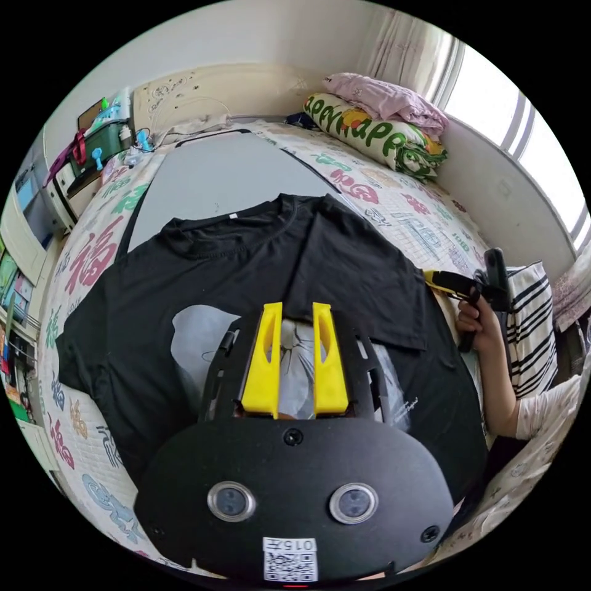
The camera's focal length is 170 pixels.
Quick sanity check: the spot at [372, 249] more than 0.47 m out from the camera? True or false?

False.

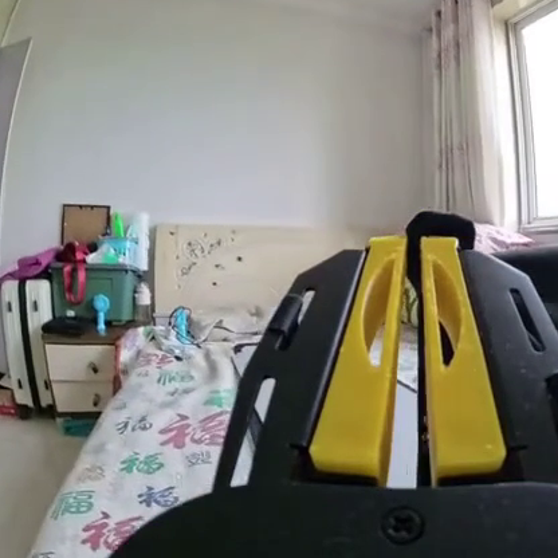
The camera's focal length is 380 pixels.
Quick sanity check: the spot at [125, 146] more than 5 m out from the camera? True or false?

False.

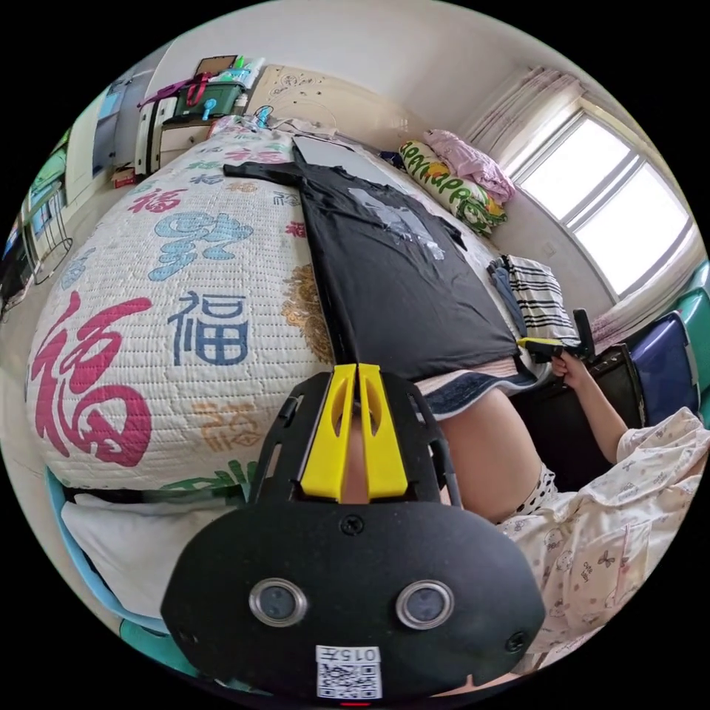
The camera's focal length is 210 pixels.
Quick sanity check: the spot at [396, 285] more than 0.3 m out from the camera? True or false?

True.

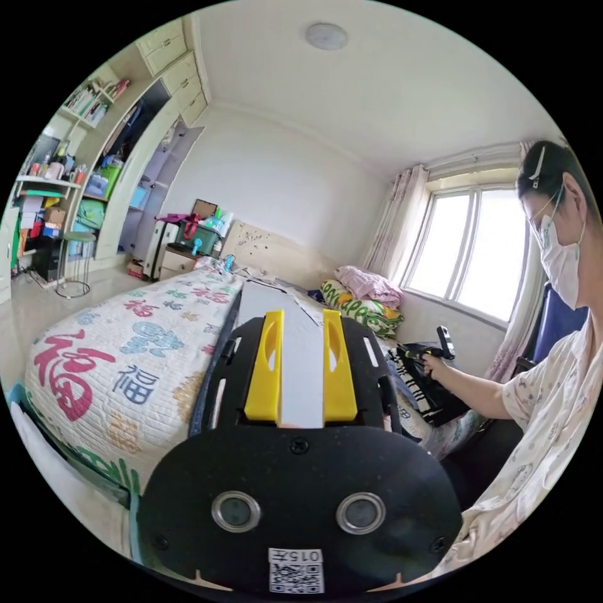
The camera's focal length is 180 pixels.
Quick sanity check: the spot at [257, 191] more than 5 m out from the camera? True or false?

False.

